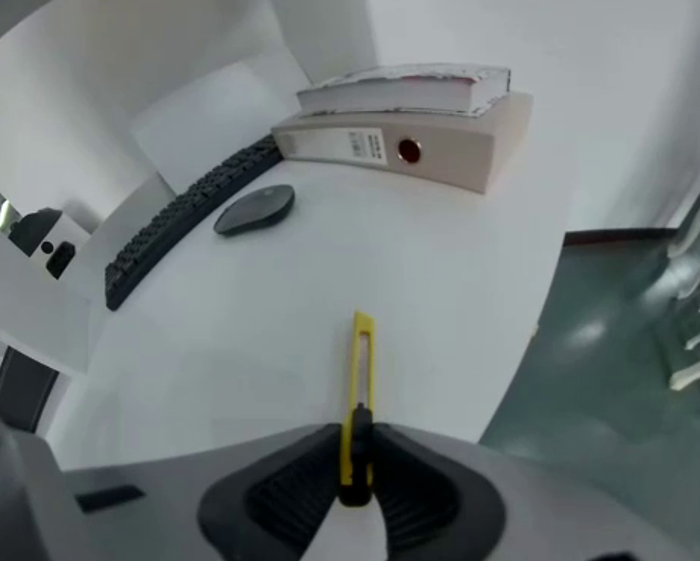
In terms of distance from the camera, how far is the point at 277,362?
13.8 centimetres

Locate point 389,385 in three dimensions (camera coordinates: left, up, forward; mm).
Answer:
(-21, -56, 114)

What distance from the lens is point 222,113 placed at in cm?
39.5

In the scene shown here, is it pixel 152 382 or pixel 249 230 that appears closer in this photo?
pixel 152 382

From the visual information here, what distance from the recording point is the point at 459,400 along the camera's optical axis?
99 millimetres

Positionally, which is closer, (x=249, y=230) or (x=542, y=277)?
(x=542, y=277)

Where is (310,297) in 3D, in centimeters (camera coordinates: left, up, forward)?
(2.9, -1.2, 16.4)

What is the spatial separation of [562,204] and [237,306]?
11.95 inches

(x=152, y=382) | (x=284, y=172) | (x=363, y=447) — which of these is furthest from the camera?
(x=284, y=172)

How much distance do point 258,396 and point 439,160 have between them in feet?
0.79

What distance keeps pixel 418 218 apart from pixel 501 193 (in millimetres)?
88

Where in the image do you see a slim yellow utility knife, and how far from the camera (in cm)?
(359, 379), 12.0 cm

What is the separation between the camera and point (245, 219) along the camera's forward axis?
23.1 cm

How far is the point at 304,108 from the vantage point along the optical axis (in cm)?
28.5

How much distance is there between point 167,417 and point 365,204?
24.9 cm

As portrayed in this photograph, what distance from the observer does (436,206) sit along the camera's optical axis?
0.635 feet

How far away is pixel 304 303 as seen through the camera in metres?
0.16

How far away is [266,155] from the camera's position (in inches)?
13.76
